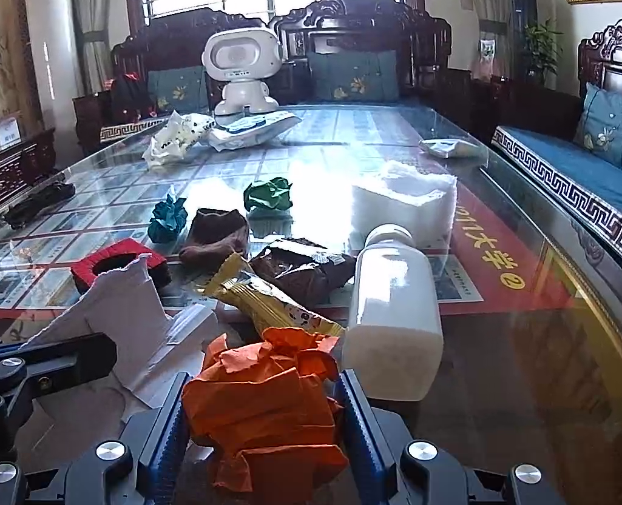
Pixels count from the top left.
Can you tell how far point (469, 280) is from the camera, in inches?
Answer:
11.4 in
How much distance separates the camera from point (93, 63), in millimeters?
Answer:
2029 mm
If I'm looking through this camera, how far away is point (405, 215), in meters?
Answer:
0.313 m
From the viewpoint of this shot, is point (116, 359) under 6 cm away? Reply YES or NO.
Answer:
NO
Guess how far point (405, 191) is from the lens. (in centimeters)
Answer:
35.1 cm
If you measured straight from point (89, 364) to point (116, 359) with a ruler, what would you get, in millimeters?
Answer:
13 mm
